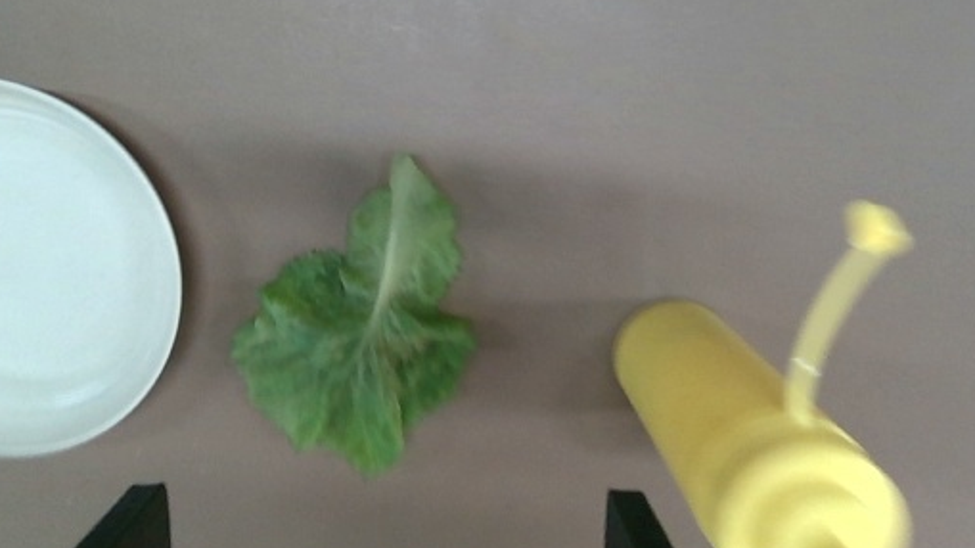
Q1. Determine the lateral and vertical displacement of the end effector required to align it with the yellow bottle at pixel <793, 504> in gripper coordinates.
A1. 0.122 metres to the right, 0.032 metres down

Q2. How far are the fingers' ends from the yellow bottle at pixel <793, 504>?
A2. About 0.141 metres

